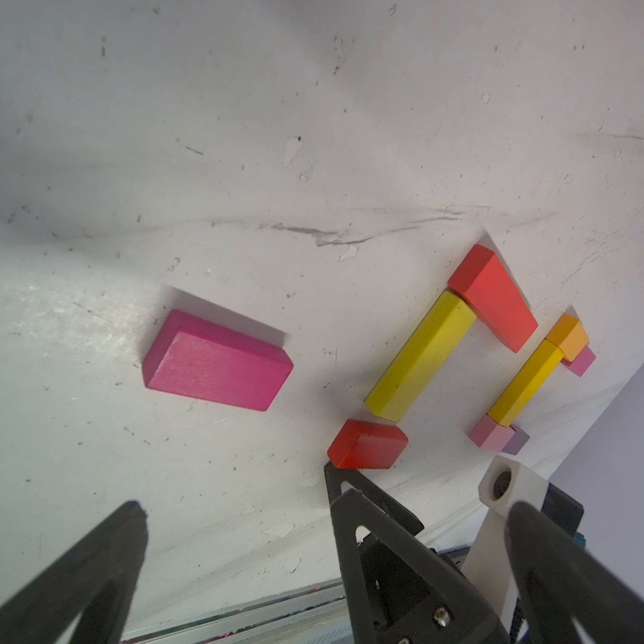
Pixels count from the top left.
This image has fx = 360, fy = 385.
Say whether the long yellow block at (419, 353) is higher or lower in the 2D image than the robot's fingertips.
Higher
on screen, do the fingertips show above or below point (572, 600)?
Above
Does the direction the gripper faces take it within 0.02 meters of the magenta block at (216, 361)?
No
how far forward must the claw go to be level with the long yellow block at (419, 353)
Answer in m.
0.134 meters
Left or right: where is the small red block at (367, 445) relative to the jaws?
Right
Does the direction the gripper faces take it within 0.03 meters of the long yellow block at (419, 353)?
No
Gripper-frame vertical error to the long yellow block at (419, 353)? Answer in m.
Down 0.036 meters
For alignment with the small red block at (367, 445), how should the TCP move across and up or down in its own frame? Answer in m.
Right 0.026 meters; down 0.099 meters
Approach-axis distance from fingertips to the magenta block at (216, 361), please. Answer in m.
0.066 meters
